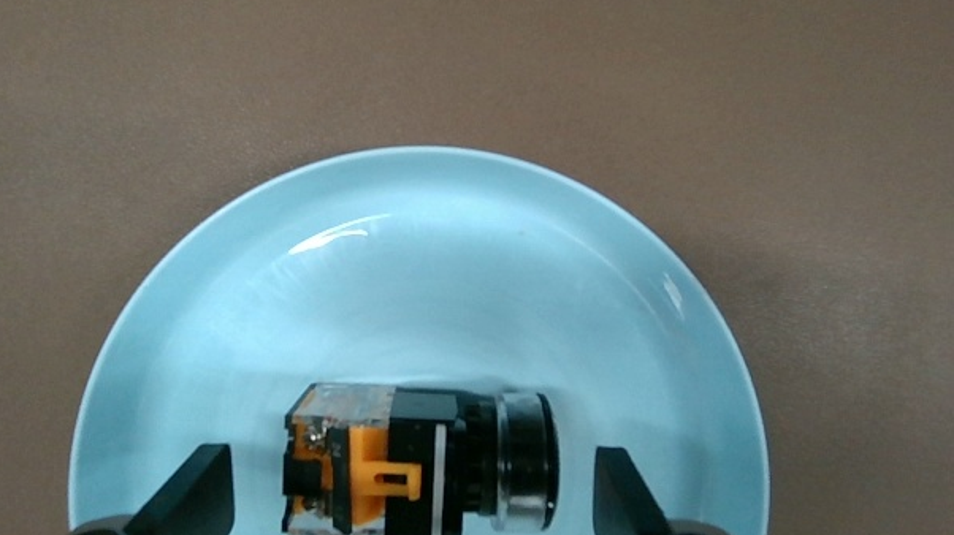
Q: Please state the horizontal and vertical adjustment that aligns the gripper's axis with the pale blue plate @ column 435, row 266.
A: You'd move 0.006 metres right and 0.056 metres up.
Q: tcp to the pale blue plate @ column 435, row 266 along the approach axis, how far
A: The pale blue plate @ column 435, row 266: 0.014 metres.
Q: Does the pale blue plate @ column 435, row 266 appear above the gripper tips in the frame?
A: Yes.
